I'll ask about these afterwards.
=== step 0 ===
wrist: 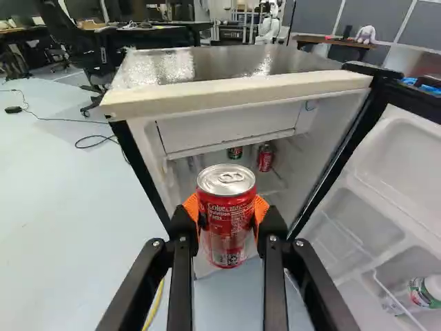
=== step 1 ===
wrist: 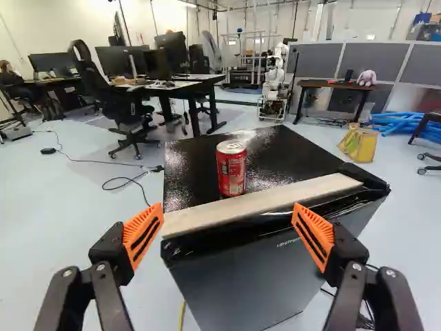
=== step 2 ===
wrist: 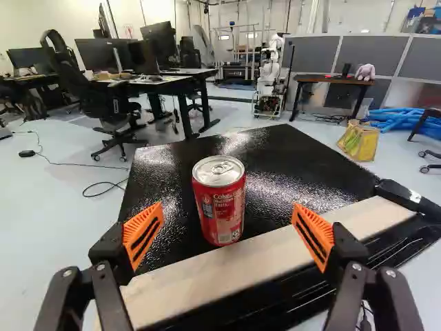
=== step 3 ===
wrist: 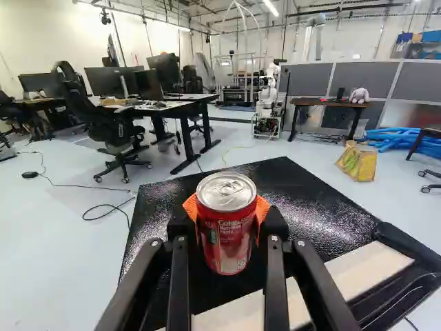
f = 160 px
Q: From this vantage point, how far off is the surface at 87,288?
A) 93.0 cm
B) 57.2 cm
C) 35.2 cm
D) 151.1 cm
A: A) 93.0 cm
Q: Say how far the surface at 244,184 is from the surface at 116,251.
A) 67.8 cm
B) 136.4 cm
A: B) 136.4 cm
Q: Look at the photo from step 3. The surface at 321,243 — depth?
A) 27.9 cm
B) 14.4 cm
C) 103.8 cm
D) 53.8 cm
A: A) 27.9 cm
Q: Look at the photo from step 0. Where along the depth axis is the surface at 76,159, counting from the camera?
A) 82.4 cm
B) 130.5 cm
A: B) 130.5 cm
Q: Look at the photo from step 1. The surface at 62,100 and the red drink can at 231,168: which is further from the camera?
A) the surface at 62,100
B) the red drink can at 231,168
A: A) the surface at 62,100
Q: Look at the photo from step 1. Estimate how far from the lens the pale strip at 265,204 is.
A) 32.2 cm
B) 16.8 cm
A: A) 32.2 cm
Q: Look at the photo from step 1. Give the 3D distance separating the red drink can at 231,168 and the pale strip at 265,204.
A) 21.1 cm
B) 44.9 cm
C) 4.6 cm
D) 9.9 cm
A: D) 9.9 cm
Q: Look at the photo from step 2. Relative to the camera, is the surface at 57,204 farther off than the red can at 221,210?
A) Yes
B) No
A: A) Yes
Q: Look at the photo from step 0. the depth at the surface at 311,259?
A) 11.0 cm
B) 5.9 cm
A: A) 11.0 cm
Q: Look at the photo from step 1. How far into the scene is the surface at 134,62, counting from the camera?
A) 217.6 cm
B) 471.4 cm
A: A) 217.6 cm
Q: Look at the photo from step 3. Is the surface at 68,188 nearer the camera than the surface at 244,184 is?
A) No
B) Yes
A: A) No
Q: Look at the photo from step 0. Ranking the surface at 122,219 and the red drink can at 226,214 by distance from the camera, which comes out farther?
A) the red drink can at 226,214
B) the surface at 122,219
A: B) the surface at 122,219
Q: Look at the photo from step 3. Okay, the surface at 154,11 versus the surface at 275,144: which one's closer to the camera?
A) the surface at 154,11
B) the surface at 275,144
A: B) the surface at 275,144
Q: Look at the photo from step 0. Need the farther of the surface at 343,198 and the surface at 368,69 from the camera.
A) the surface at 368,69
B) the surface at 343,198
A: B) the surface at 343,198
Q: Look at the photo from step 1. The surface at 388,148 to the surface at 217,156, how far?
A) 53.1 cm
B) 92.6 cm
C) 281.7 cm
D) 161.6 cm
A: C) 281.7 cm
